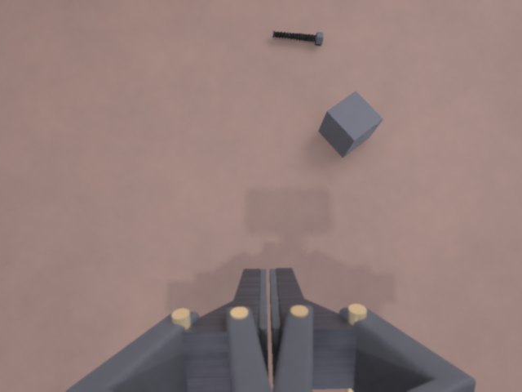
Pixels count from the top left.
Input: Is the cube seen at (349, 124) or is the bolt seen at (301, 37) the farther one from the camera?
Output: The bolt
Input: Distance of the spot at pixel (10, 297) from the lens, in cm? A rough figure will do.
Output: Approx. 21 cm
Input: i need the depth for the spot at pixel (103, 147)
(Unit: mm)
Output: Approx. 239 mm
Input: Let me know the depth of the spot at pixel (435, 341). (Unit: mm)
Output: Approx. 209 mm
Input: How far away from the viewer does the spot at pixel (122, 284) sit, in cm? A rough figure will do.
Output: Approx. 21 cm
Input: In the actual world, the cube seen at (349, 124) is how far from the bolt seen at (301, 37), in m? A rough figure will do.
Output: Approx. 0.10 m
